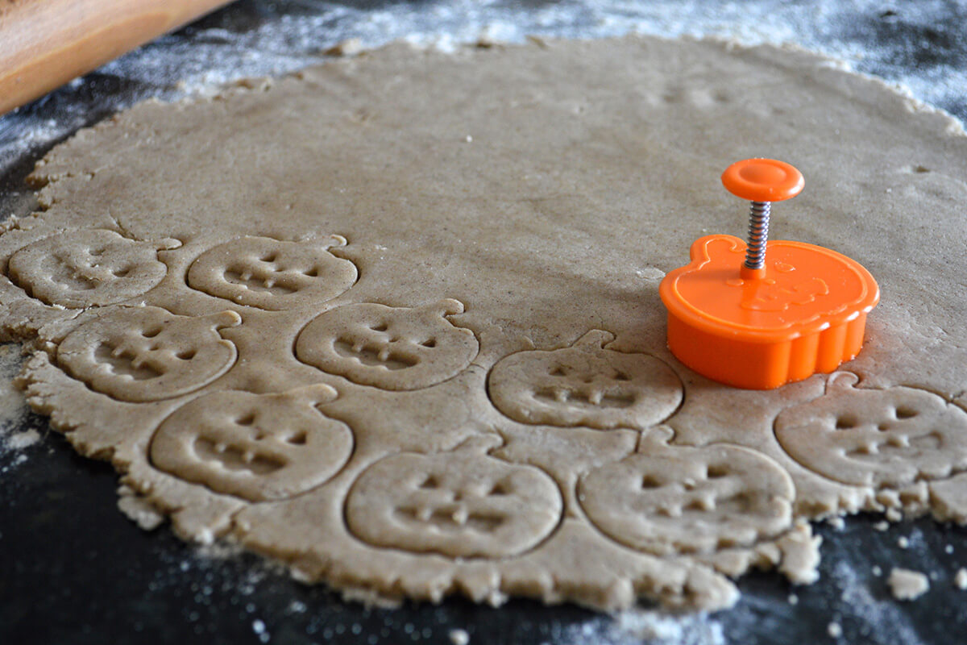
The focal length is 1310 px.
The vector from pixel x=885, y=376 to the metal spring on cutter at x=757, y=234 has a length of 6 centimetres.
In camera coordinates, the metal spring on cutter at x=757, y=234 has a depth of 38 centimetres.
The orange cookie cutter at x=765, y=296 appears at a camera distance of 38 centimetres.
